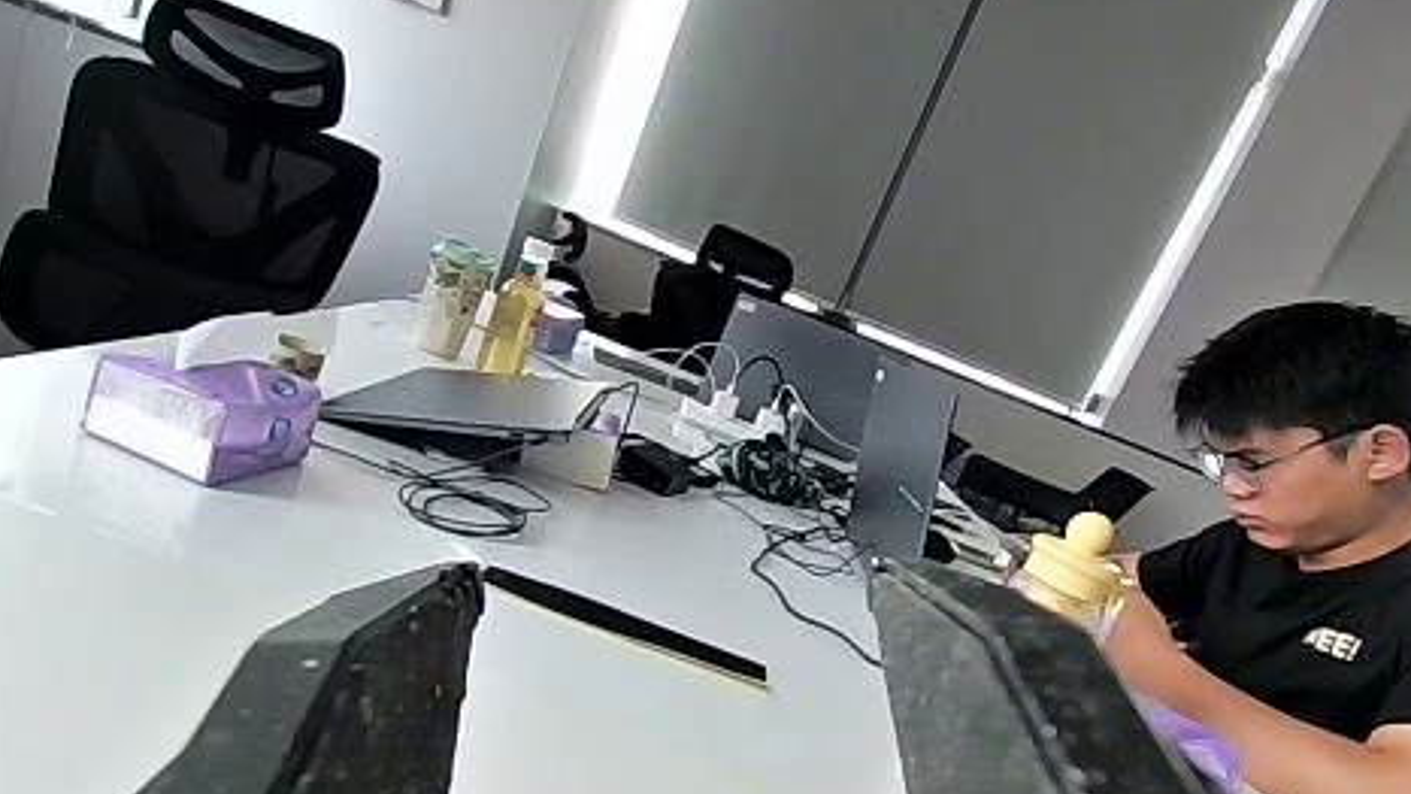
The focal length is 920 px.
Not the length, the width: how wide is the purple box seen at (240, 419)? About 7.4 cm, judging by the image.
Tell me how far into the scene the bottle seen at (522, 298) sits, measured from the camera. 116.6 cm or so.
